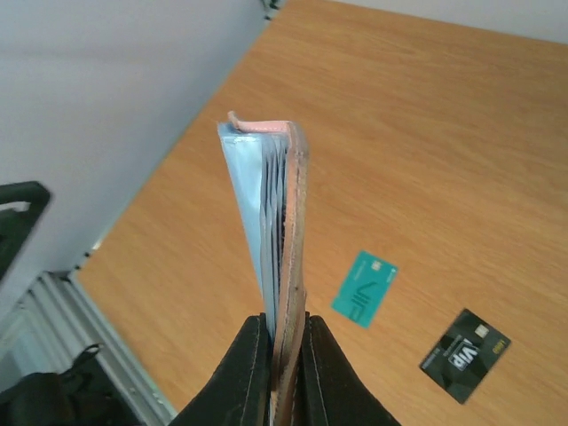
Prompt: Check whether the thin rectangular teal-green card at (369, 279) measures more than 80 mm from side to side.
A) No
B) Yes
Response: A) No

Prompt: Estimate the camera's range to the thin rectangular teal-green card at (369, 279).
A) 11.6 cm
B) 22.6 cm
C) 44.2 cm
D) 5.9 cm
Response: C) 44.2 cm

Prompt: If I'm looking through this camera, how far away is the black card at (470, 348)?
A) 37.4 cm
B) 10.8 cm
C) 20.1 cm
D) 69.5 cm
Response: A) 37.4 cm

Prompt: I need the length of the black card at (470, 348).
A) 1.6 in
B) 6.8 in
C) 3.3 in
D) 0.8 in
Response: C) 3.3 in

